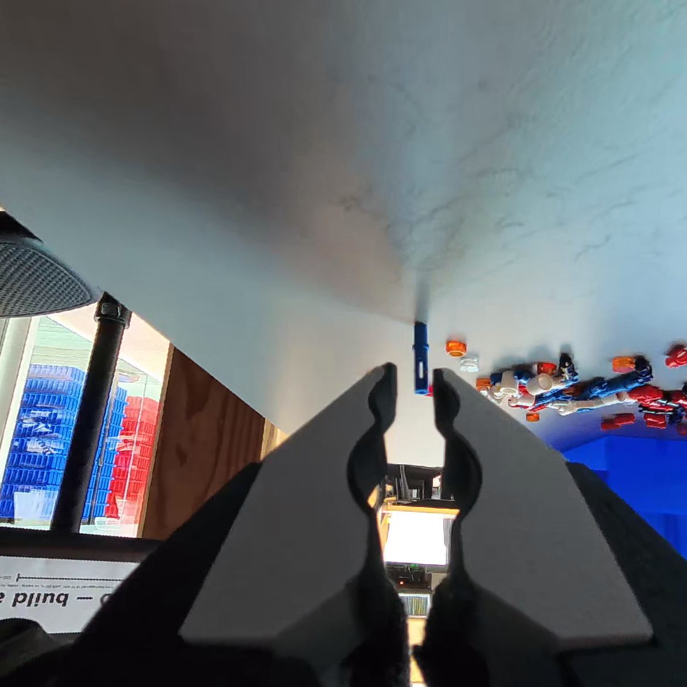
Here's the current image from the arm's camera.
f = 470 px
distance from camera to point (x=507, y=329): 6.0 inches
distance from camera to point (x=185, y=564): 2.9 inches
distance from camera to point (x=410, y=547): 147.9 inches
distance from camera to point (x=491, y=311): 5.7 inches
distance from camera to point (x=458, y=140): 3.4 inches
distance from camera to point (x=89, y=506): 120.7 inches
